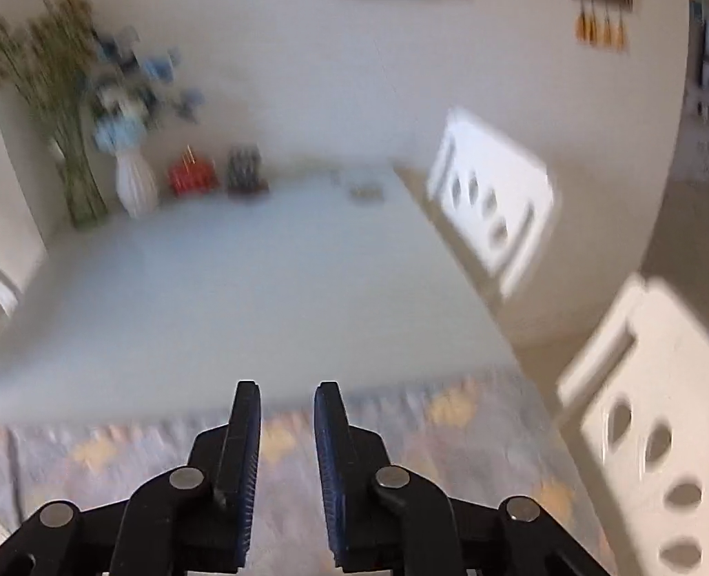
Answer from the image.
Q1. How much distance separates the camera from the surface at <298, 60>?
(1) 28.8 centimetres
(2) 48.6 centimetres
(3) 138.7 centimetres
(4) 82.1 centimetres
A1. (4)

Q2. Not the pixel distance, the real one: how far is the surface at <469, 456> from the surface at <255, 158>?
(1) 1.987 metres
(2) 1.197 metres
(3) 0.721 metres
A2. (3)

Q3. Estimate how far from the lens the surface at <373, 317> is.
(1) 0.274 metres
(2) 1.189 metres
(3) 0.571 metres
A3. (3)

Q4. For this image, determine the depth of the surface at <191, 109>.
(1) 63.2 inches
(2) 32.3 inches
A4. (2)

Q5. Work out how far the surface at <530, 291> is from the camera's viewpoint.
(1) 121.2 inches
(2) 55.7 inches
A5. (2)

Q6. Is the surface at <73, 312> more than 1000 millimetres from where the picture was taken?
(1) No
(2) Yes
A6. (1)

